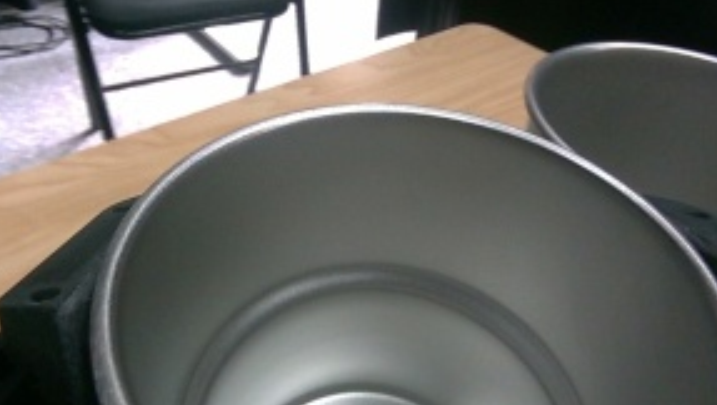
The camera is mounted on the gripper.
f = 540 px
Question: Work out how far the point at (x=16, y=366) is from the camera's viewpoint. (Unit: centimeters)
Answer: Roughly 6.5 centimetres.

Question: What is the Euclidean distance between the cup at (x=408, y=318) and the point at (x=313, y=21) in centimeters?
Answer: About 195.6 centimetres.

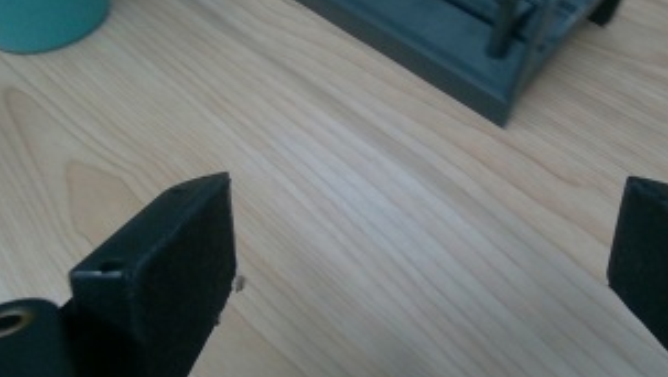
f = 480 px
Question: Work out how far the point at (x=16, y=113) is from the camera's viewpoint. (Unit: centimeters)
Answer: Roughly 21.2 centimetres.

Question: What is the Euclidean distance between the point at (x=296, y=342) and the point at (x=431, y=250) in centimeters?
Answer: About 5.3 centimetres.

